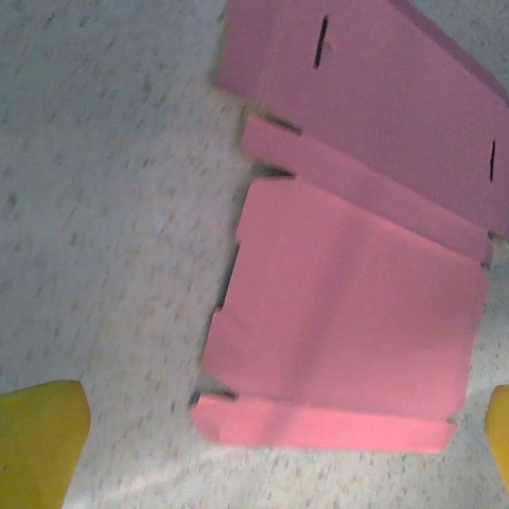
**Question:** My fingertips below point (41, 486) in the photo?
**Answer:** No

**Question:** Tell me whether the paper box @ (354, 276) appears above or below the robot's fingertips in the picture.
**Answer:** Above

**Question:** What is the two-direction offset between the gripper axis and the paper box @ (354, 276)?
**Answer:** Right by 0.047m, down by 0.070m

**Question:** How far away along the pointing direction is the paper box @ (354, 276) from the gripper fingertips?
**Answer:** 0.179m

